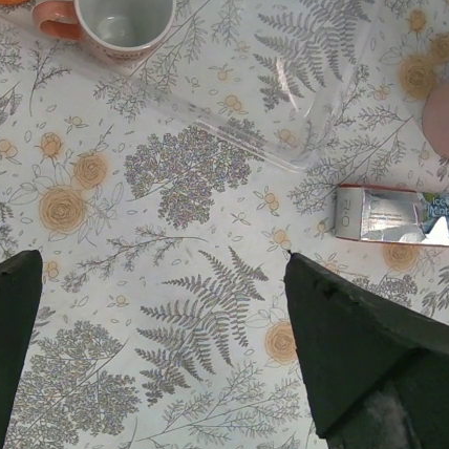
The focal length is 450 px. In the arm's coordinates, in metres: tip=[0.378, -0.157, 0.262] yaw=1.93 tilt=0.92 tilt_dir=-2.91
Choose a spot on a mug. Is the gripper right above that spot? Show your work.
Mug: at (116, 17)
Spot straight below the gripper: (114, 237)
Gap right in the picture ≈ -0.001 m
Gap up in the picture ≈ 0.191 m
Picture right, in the arm's axes = (cos(yaw), sin(yaw)) = (cos(1.93), sin(1.93)) = (-0.352, 0.936)
Picture up, in the arm's axes = (-sin(yaw), cos(yaw)) = (-0.936, -0.352)
Move = gap right × picture right + gap up × picture up = -0.001 × (-0.352, 0.936) + 0.191 × (-0.936, -0.352) = (-0.178, -0.068) m
New position = tip + move = (0.378, -0.157) + (-0.178, -0.068) = (0.200, -0.225) m
Distance to move = √((-0.178)² + (-0.068)²) = 0.191 m
Lined up (within 0.02 m)? 0.191 ≥ 0.02, so no
